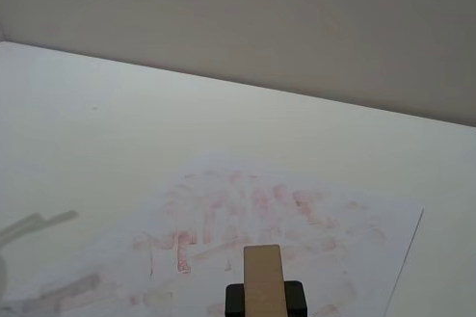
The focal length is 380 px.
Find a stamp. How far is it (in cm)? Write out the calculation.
Pixel: (264, 274)
Opposite edges: (245, 306), (286, 304)
Size in pixels = √((286 − 245)² + (306 − 304)²) = 41 px
Physical size ≈ 1.8 cm
Distance from the camera = focal length × physical size / size in pixels = 380 × 1.8 / 41 = 16.7 cm
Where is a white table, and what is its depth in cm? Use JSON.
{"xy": [92, 110], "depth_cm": 46.5}
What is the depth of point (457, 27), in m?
0.350
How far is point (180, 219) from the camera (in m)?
0.303
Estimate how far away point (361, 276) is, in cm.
24.9
